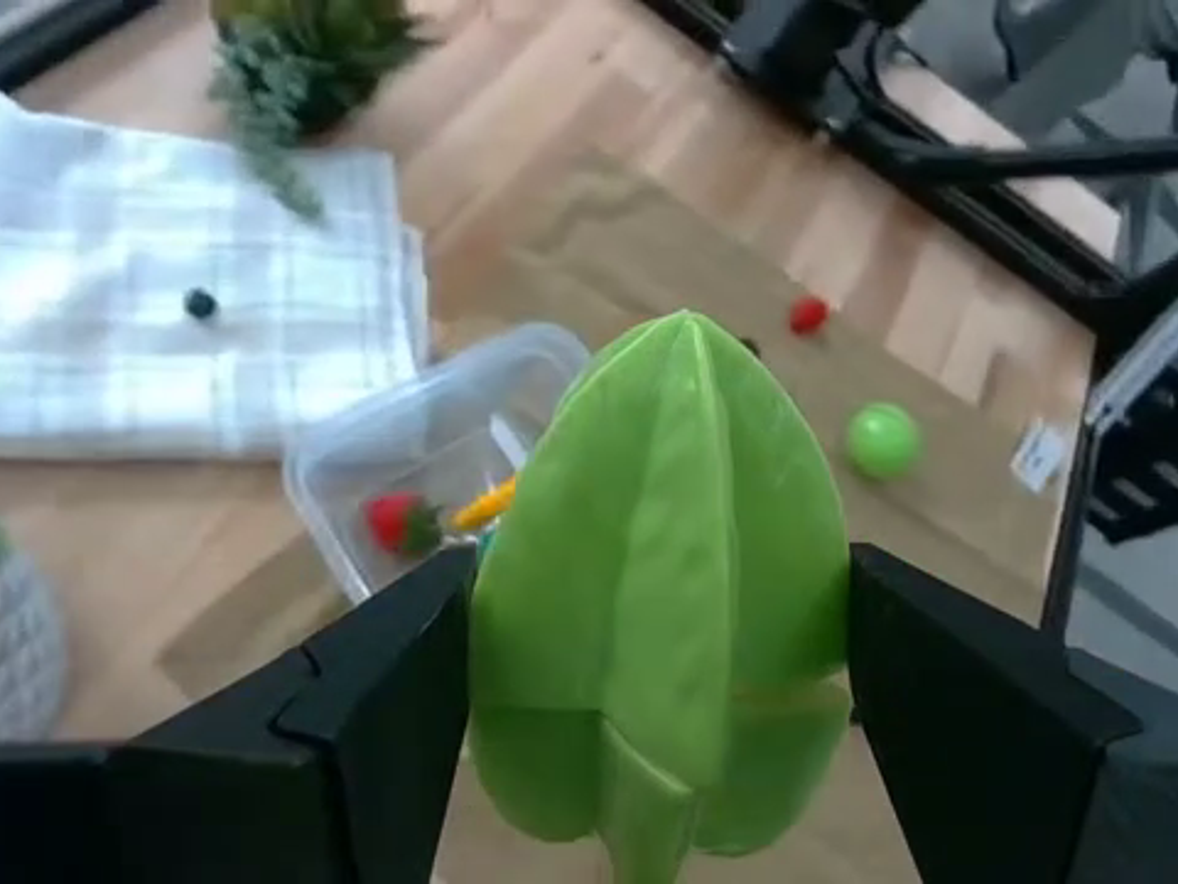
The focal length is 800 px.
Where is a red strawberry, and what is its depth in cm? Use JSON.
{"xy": [401, 516], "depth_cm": 40.7}
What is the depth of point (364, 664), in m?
0.070
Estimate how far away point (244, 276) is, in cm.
42.9
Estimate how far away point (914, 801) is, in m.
0.085
